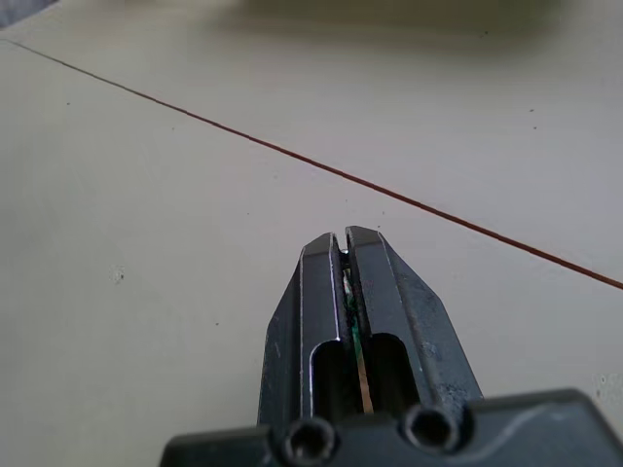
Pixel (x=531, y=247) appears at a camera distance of 0.124 m.
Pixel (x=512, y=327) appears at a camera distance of 0.107 m.
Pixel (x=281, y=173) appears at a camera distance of 0.174 m.
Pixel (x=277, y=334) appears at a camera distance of 0.068 m.
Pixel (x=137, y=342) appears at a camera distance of 0.134 m.
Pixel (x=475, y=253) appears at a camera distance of 0.125 m.
